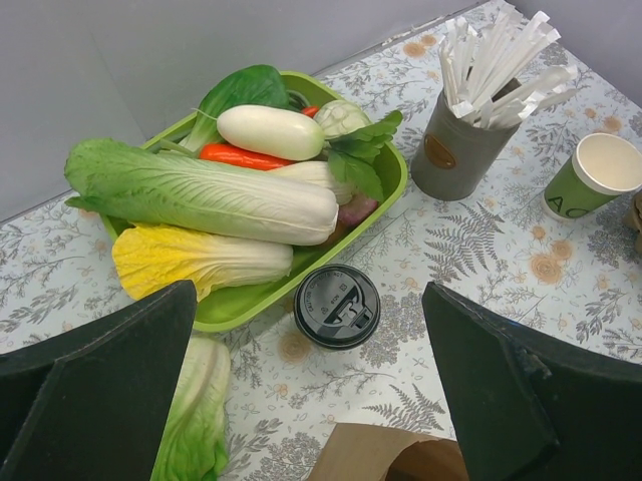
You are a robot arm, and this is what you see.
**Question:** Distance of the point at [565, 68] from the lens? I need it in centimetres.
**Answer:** Approximately 41.5 cm.

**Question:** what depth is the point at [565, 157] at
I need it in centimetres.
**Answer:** Somewhere near 62.8 cm.

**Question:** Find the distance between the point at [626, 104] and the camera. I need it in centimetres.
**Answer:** Depth: 68.0 cm.

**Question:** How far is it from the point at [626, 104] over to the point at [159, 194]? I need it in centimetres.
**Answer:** That's roughly 78.2 cm.

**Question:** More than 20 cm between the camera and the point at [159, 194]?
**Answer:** yes

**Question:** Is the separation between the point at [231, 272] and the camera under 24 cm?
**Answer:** no

